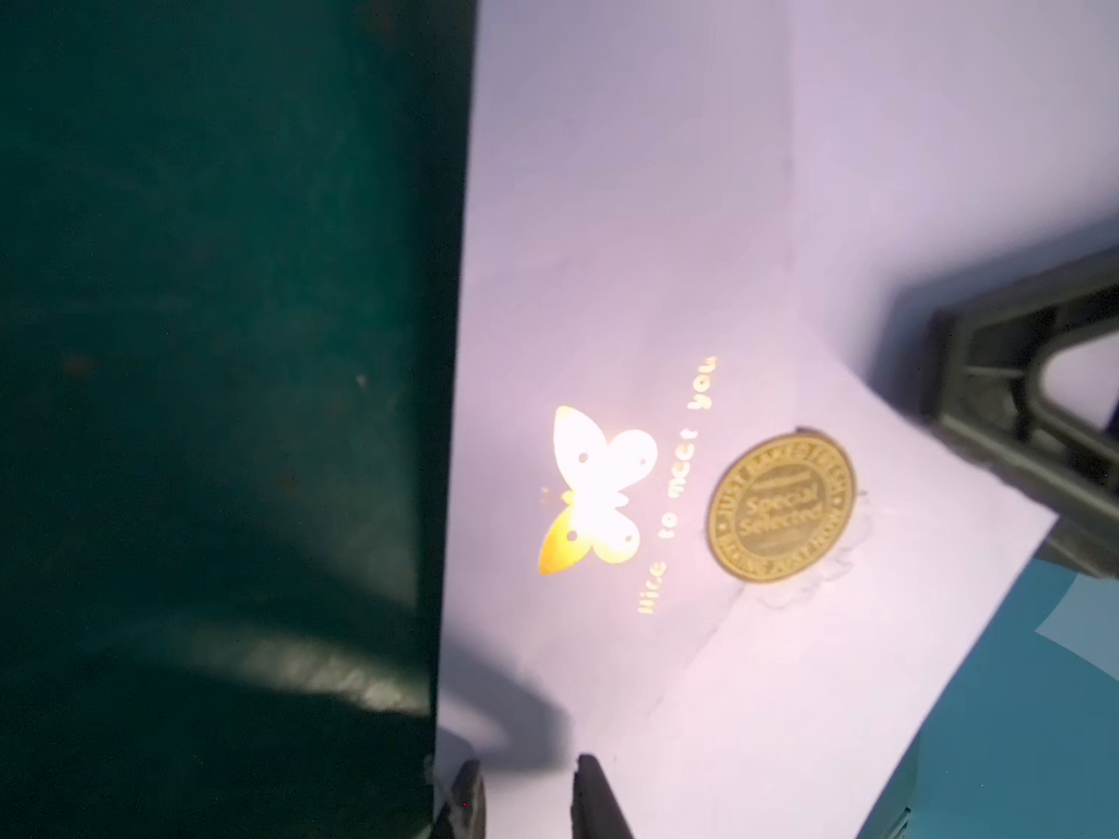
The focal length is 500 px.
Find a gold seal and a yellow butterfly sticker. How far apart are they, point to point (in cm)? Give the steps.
Gold seal: pixel (783, 502), depth ≈ 9.0 cm
Yellow butterfly sticker: pixel (599, 465), depth ≈ 8.0 cm
Difference in the image plane ≈ 3.5 cm
Depth difference = 9.0 − 8.0 = 1.0 cm
Straight-line distance = √(difference in the image plane² + depth difference²) = √(3.5² + 1.0²) = 3.6 cm
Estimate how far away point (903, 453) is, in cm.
9.2
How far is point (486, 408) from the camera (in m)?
0.07
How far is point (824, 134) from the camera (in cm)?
6.4
